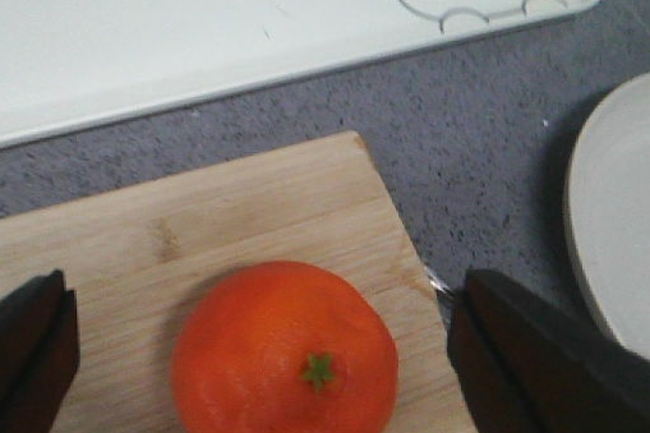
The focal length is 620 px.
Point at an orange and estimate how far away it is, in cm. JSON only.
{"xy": [282, 374], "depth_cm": 17.2}
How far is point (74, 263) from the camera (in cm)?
23.4
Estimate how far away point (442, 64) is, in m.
0.330
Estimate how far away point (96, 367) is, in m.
0.221
